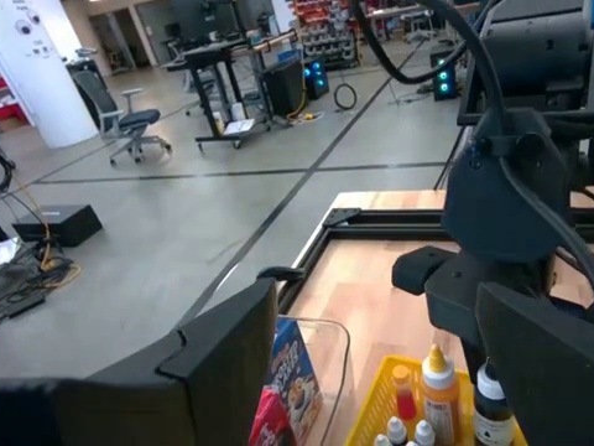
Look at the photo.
Prompt: If an object sitting exactly at the photo's centre swapped places with the small dark bottle at (493, 415), which way would the small dark bottle at (493, 415) move, right or left?
Response: left

Prompt: Suppose the planner flips the frame vertically. Which side, right or left, holds the small dark bottle at (493, 415)?
Response: right

